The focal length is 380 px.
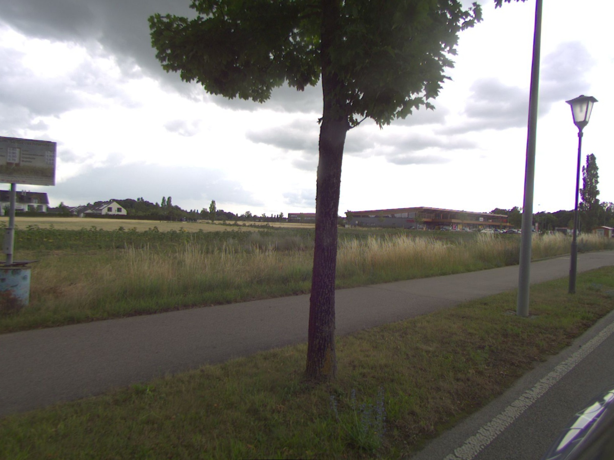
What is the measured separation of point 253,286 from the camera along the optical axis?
26.9ft

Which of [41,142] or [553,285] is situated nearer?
[41,142]

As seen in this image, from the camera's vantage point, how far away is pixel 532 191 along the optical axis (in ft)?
22.1

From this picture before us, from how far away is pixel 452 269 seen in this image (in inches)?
524

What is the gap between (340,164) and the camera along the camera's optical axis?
11.1ft

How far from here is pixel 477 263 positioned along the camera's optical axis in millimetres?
15454

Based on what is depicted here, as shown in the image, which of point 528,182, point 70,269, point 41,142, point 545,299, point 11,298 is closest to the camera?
point 11,298

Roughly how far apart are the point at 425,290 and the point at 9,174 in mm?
8476

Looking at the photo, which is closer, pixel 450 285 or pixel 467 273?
pixel 450 285

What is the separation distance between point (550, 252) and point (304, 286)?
18.4m

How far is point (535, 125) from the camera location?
6709mm

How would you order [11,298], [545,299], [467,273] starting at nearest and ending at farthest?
1. [11,298]
2. [545,299]
3. [467,273]

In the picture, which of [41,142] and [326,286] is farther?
[326,286]

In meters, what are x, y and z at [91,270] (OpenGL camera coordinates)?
(-6.02, -1.10, -10.29)

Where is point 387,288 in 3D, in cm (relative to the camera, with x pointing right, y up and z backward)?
(192, -136, -935)

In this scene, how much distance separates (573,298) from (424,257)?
5.57 meters

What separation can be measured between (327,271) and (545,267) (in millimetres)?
10105

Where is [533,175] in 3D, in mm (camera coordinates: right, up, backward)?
(3796, 890, -6675)

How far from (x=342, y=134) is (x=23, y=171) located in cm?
542

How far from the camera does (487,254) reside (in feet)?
55.3

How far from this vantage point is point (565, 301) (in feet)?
25.1

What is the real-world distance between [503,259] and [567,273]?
4.13 metres

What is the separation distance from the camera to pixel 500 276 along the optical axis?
1198cm
